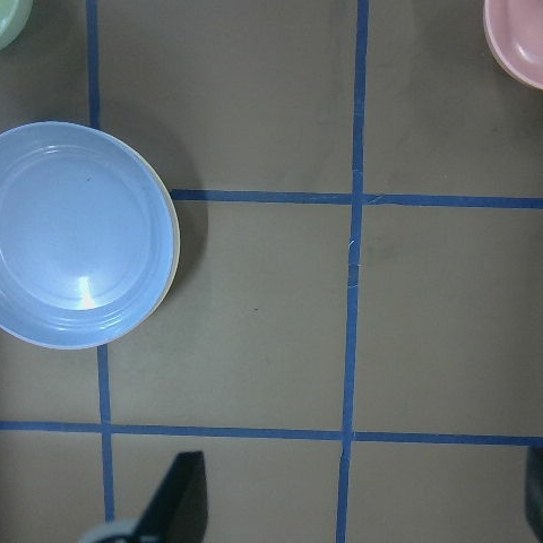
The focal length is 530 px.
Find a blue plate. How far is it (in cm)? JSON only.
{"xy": [70, 240], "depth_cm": 50.2}
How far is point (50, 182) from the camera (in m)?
0.491
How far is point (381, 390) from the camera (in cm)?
53.0
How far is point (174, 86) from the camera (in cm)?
48.5
